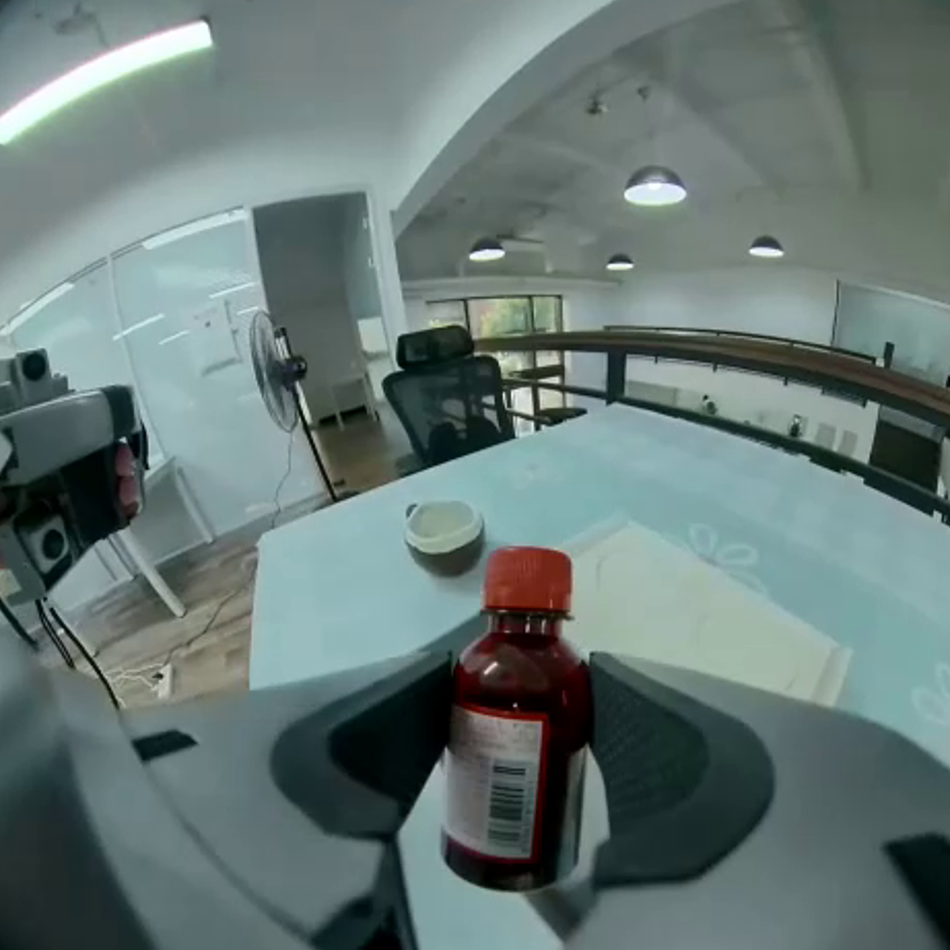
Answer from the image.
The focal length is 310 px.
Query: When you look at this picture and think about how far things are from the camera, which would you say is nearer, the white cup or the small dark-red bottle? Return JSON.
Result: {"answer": "small dark-red bottle"}
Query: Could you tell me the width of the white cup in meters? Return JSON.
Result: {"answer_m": 0.093}
